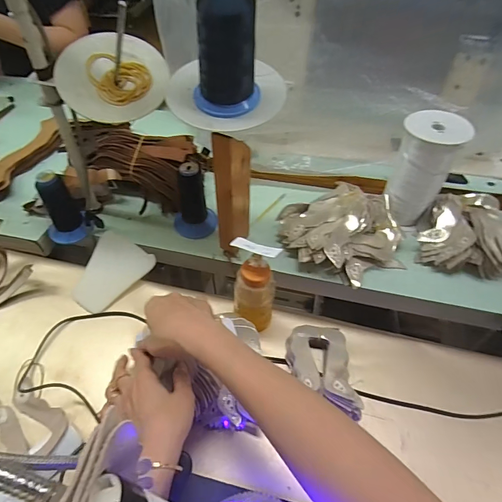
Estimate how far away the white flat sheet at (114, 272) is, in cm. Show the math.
Edge pixels: (132, 241), (88, 312)
Actual size ≈ 12.5 cm
Apparent size = √((132 − 88)² + (312 − 241)²) = 84 px
Focal length ≈ 360 px
Distance from the camera = focal length × actual size / apparent size = 360 × 12.5 / 84 = 53.6 cm
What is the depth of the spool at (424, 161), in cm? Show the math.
Edge pixels: (461, 116), (395, 221)
Actual size ≈ 17.7 cm
Apparent size = √((461 − 395)² + (221 − 116)²) = 124 px
Distance from the camera = focal length × actual size / apparent size = 360 × 17.7 / 124 = 51.4 cm
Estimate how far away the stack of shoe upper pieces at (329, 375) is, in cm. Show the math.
Edge pixels: (330, 327), (355, 421)
Actual size ≈ 11.5 cm
Apparent size = √((355 − 330)² + (421 − 327)²) = 97 px
Distance from the camera = focal length × actual size / apparent size = 360 × 11.5 / 97 = 42.7 cm
